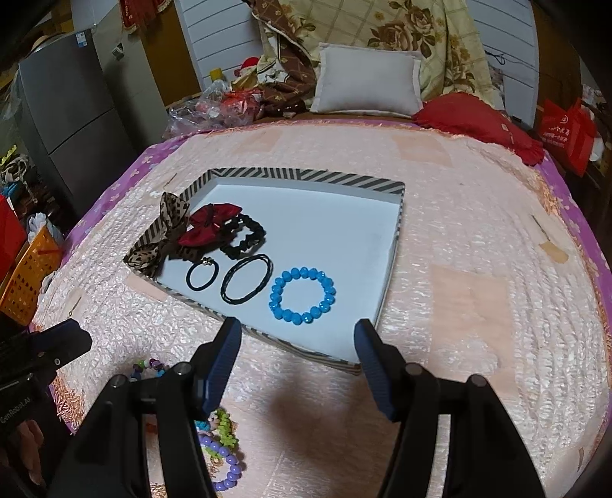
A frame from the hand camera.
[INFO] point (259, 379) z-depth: 181 millimetres
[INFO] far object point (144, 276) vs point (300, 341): Point (144, 276)
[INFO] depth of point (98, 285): 302 millimetres
